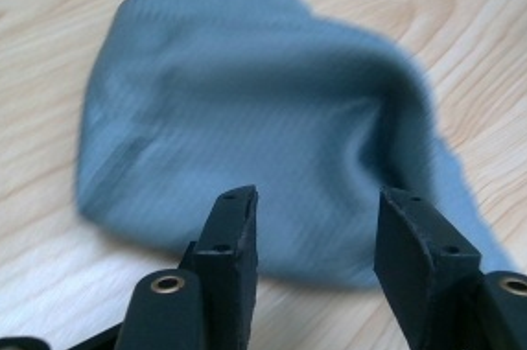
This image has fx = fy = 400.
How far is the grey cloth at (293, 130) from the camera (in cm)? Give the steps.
Physical size ≈ 15.3 cm
Opposite edges: (91, 82), (462, 171)
Size in the image = √((462 - 91)² + (171 - 82)²) = 382 px
Depth = focal length · physical size / size in the image = 400 · 15.3 / 382 = 16.0 cm
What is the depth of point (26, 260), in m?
0.13
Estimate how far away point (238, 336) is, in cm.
7.5
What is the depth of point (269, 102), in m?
0.16
